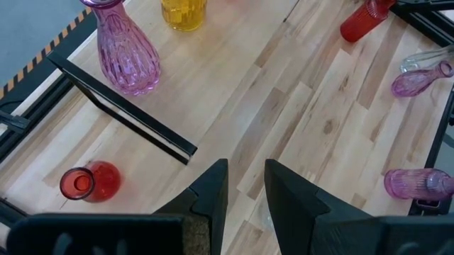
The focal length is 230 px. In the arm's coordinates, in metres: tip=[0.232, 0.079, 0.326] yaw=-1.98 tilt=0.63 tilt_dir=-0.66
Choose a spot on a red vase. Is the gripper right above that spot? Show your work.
Red vase: pixel (90, 183)
Where the gripper would land: (203, 184)
Error right in the image ≈ -0.161 m
Error up in the image ≈ 0.000 m
Image right, in the arm's axes = (cos(yaw), sin(yaw)) = (cos(-1.98), sin(-1.98)) = (-0.398, -0.917)
Image up, in the arm's axes = (-sin(yaw), cos(yaw)) = (0.917, -0.398)
Move = error right × image right + error up × image up = -0.161 × (-0.398, -0.917) + 0.000 × (0.917, -0.398) = (0.064, 0.148) m
New position = tip + move = (0.232, 0.079) + (0.064, 0.148) = (0.296, 0.227) m
Length of the move = √(0.064² + 0.148²) = 0.161 m
Lined up (within 0.02 m)? 0.161 ≥ 0.02, so no
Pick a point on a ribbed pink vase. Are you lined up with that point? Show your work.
Ribbed pink vase: pixel (126, 50)
Where the gripper would land: (203, 184)
Error right in the image ≈ -0.096 m
Error up in the image ≈ 0.128 m
Image right, in the arm's axes = (cos(yaw), sin(yaw)) = (cos(-1.98), sin(-1.98)) = (-0.398, -0.917)
Image up, in the arm's axes = (-sin(yaw), cos(yaw)) = (0.917, -0.398)
Move = error right × image right + error up × image up = -0.096 × (-0.398, -0.917) + 0.128 × (0.917, -0.398) = (0.156, 0.037) m
New position = tip + move = (0.232, 0.079) + (0.156, 0.037) = (0.388, 0.116) m
Length of the move = √(0.156² + 0.037²) = 0.160 m
Lined up (within 0.02 m)? 0.160 ≥ 0.02, so no
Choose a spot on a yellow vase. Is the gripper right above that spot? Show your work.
Yellow vase: pixel (183, 11)
Where the gripper would land: (203, 184)
Error right in the image ≈ -0.044 m
Error up in the image ≈ 0.219 m
Image right, in the arm's axes = (cos(yaw), sin(yaw)) = (cos(-1.98), sin(-1.98)) = (-0.398, -0.917)
Image up, in the arm's axes = (-sin(yaw), cos(yaw)) = (0.917, -0.398)
Move = error right × image right + error up × image up = -0.044 × (-0.398, -0.917) + 0.219 × (0.917, -0.398) = (0.218, -0.047) m
New position = tip + move = (0.232, 0.079) + (0.218, -0.047) = (0.450, 0.032) m
Length of the move = √(0.218² + (-0.047)²) = 0.223 m
Lined up (within 0.02 m)? 0.223 ≥ 0.02, so no
